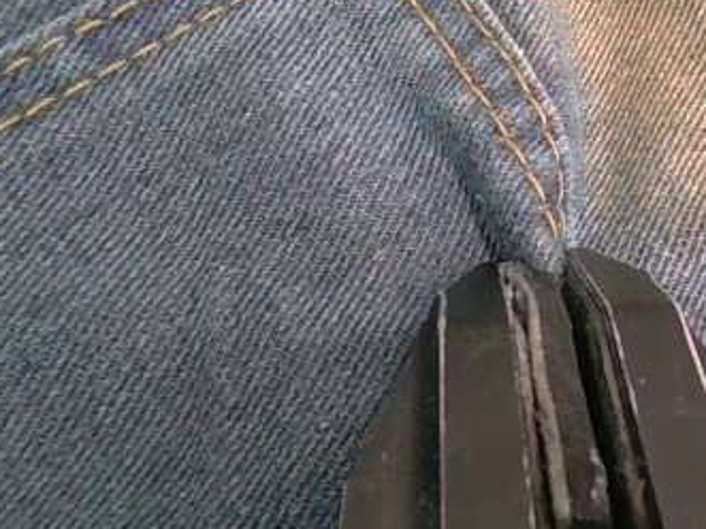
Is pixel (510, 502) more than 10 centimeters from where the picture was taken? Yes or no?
No

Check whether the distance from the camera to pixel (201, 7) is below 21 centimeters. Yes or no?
Yes

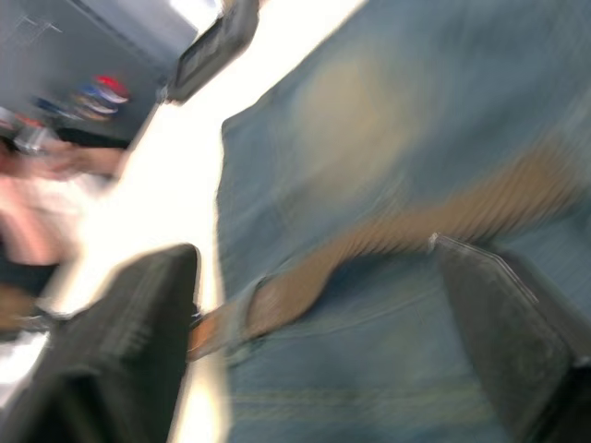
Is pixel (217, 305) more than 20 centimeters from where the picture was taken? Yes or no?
Yes

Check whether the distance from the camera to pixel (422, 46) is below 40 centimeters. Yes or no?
Yes

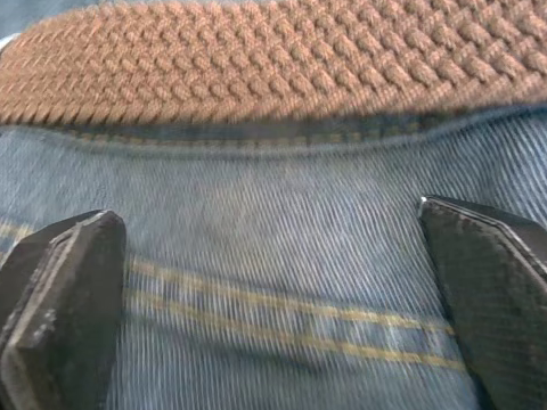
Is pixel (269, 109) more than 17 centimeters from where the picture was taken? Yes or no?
No

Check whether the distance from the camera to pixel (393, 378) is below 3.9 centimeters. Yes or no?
No

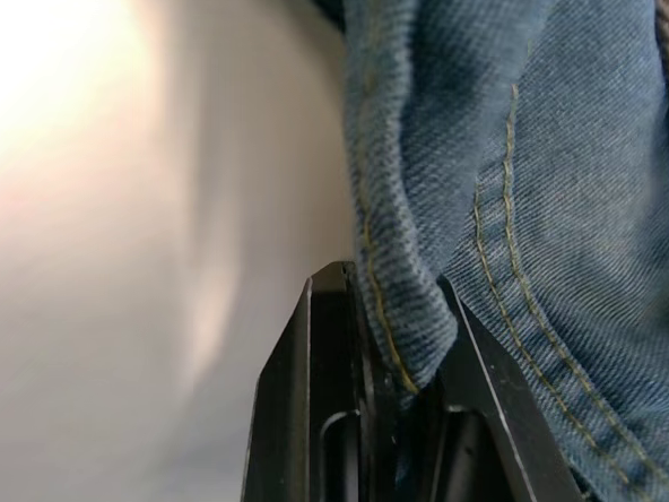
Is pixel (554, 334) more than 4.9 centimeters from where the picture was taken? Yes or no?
Yes

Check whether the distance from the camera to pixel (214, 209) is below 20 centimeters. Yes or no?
Yes

